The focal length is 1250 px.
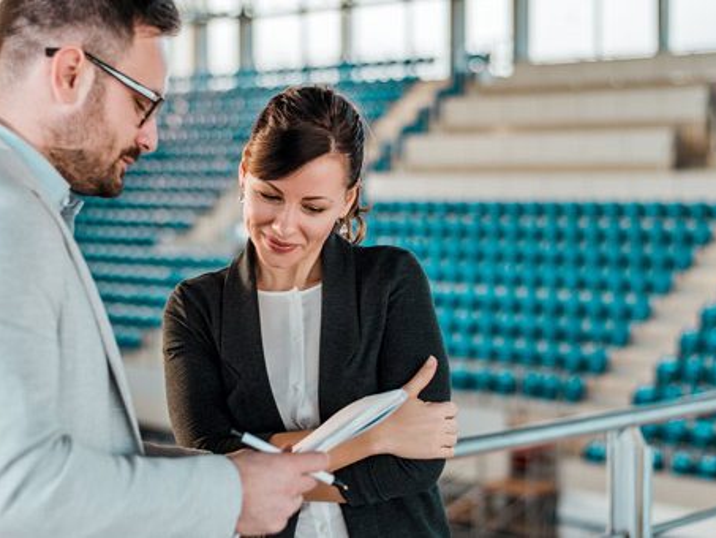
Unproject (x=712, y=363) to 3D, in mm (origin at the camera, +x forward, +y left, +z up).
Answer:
(9366, -2627, -698)

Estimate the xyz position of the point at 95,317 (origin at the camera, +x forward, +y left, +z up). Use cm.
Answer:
(104, 22, -4)

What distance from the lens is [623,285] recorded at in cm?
1089

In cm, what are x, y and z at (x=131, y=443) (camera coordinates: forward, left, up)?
(109, 20, -15)

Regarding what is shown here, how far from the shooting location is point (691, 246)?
36.6 ft

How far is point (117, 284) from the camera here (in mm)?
14908

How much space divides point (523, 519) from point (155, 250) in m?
8.13

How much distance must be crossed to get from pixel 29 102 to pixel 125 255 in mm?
14685

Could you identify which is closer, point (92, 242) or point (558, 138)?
point (558, 138)

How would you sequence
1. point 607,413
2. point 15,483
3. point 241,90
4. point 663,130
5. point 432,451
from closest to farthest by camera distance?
point 15,483 → point 432,451 → point 607,413 → point 663,130 → point 241,90

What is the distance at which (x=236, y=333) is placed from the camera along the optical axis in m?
1.45

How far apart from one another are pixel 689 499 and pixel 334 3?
495 inches

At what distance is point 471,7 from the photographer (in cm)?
1733

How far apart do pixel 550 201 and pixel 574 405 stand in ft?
10.9

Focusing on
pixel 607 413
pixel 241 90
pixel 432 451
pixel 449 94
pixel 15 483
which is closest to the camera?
pixel 15 483

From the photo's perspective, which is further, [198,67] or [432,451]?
[198,67]

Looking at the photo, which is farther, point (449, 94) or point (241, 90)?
point (241, 90)

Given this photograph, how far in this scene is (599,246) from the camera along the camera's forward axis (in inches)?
449

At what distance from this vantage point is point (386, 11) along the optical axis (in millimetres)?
18715

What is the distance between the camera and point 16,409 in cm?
94

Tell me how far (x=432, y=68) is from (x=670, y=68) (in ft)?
12.7

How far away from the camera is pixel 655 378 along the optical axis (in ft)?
31.8

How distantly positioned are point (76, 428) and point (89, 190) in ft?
0.70
